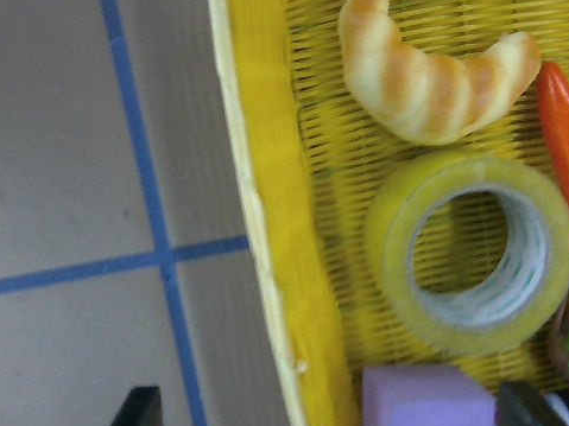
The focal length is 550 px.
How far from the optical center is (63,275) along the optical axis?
1.174 ft

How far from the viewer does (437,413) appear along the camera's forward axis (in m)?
0.31

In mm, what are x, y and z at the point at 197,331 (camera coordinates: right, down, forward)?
(-57, 78, 368)

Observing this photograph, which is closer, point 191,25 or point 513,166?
point 513,166

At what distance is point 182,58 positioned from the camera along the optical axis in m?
0.33

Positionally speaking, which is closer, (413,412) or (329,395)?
(413,412)

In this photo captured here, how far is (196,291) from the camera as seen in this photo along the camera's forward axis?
362mm

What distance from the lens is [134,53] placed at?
1.084ft

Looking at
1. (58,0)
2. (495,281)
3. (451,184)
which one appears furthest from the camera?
(495,281)

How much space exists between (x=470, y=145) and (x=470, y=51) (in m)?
0.06

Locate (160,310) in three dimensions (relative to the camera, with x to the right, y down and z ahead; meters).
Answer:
(-0.081, 0.064, 0.364)

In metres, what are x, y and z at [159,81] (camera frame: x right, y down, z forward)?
(-0.076, -0.080, 0.334)

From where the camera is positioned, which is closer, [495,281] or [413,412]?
[413,412]

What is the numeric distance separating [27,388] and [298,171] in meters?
0.23

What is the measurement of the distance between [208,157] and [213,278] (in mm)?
79

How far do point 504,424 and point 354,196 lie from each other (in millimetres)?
217

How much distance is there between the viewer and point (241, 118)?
10.93 inches

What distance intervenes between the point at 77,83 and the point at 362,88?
0.563 ft

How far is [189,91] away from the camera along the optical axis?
0.34 meters

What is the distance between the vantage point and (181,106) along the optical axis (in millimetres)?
338

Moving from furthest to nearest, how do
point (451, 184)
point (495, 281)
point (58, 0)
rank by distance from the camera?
point (495, 281), point (58, 0), point (451, 184)

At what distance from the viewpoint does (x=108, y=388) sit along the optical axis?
37.4 centimetres

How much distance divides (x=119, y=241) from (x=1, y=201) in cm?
7.7
